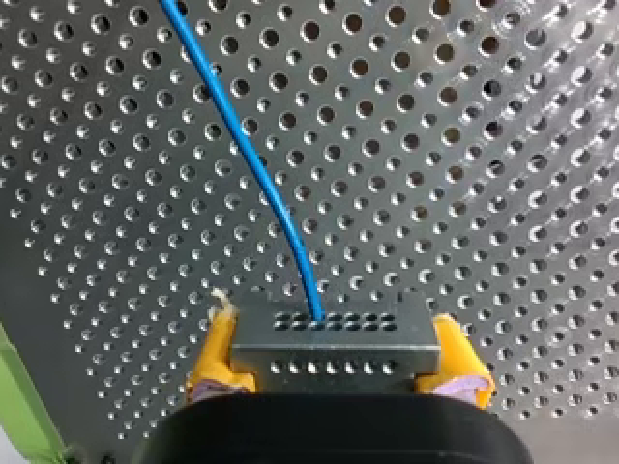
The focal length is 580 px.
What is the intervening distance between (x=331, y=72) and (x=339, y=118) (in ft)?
0.07

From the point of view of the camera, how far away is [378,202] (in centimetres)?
31.1

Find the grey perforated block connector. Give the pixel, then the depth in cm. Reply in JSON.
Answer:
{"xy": [333, 335], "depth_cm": 12.6}

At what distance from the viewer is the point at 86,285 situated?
14.30 inches

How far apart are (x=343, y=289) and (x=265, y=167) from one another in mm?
85

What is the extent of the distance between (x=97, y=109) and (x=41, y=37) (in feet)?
0.14

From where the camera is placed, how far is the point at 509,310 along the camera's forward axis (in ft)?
1.09

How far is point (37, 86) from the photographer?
307mm

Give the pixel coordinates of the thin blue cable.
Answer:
(254, 167)

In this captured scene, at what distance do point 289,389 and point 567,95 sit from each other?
0.708 ft

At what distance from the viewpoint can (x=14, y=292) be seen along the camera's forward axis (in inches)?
14.74

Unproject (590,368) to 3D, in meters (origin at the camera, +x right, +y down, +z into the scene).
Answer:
(0.168, 0.081, 0.342)

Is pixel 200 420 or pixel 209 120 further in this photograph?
pixel 209 120

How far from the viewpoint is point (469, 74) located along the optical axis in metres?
0.28

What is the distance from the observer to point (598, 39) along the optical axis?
26.0 centimetres

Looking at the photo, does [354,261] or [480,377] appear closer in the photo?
[480,377]

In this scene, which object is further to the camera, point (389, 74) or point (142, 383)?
point (142, 383)

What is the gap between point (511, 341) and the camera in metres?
0.34

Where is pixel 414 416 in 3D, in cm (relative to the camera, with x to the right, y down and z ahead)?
(1.6, 2.8, 8.8)
